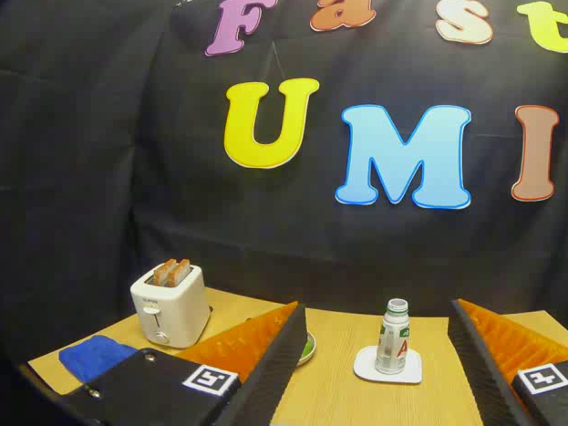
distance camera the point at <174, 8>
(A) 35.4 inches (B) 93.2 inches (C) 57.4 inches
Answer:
A
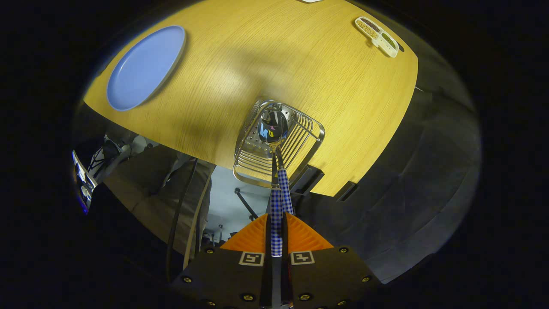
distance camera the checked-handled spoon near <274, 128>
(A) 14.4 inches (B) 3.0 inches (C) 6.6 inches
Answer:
C
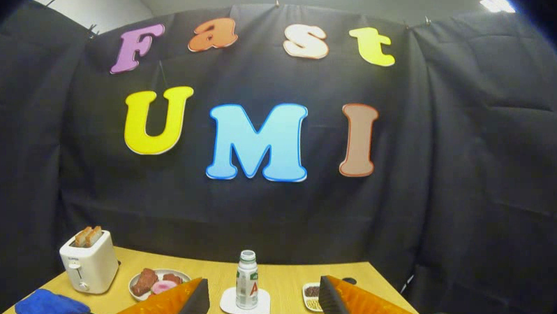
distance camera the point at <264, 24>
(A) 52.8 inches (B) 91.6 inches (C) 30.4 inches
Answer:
C
